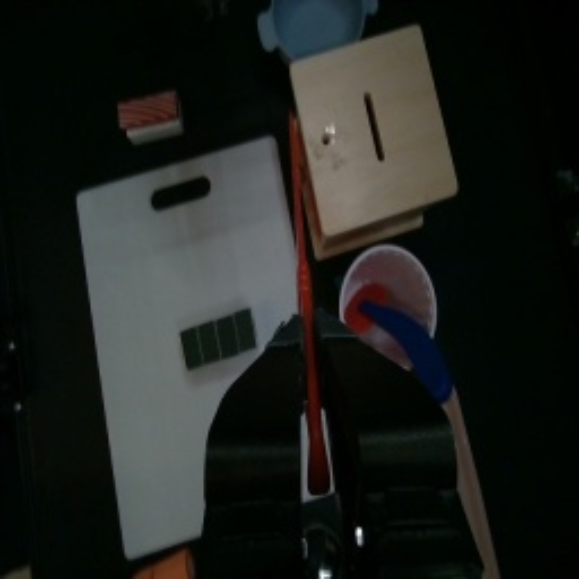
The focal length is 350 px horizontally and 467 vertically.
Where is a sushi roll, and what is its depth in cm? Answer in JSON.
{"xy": [220, 342], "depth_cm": 45.8}
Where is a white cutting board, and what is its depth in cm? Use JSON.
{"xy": [136, 453], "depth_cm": 45.2}
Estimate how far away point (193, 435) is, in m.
0.456
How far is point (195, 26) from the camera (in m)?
0.496
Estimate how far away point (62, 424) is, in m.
0.453
